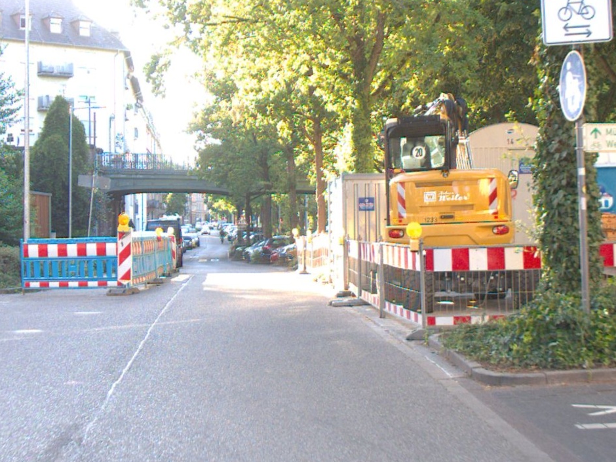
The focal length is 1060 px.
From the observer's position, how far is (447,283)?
15612 millimetres

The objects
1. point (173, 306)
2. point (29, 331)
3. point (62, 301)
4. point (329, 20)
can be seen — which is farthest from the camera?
point (329, 20)

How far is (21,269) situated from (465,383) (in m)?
17.1

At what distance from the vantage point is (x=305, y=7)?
2193cm

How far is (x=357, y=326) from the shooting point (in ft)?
44.2

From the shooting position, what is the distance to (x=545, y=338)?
947 cm

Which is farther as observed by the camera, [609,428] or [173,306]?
[173,306]

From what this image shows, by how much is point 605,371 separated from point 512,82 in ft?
74.0

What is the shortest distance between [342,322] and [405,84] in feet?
57.8

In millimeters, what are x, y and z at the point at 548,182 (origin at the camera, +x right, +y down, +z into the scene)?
(2329, -448, 10376)

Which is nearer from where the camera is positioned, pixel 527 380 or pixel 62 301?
pixel 527 380

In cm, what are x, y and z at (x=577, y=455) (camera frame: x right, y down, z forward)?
(166, 131, 667)

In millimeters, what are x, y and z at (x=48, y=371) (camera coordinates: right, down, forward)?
(-2466, 1274, 9980)

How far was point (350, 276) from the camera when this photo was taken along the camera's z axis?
20.1 m

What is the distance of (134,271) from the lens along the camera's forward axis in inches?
827

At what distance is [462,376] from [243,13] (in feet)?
56.6

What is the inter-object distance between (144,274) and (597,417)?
644 inches

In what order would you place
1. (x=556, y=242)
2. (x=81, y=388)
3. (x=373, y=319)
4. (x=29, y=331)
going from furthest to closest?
1. (x=373, y=319)
2. (x=29, y=331)
3. (x=556, y=242)
4. (x=81, y=388)

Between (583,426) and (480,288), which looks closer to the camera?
(583,426)

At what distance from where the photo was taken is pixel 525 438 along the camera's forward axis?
7138 mm

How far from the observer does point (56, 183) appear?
51.9 meters

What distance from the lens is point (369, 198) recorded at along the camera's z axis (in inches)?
827

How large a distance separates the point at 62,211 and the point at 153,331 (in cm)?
4035
